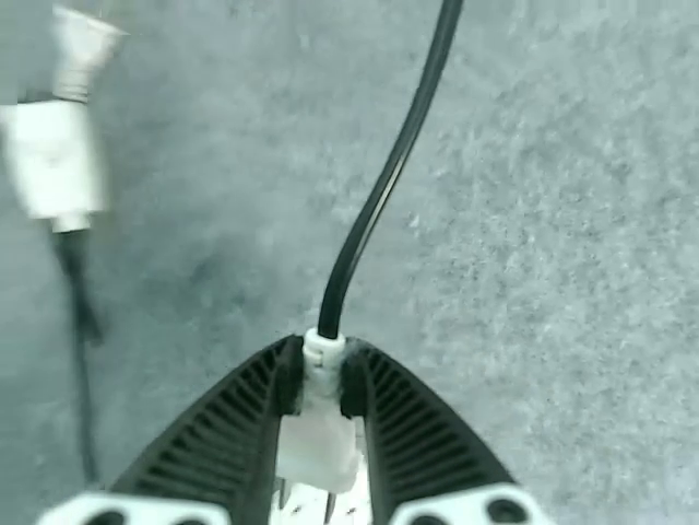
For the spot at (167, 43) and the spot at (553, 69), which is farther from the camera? The spot at (167, 43).
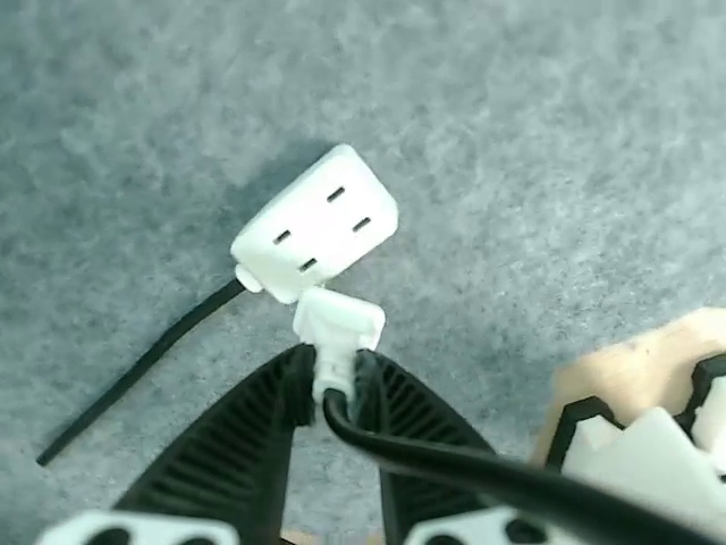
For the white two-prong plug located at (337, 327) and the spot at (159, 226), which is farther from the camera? The spot at (159, 226).
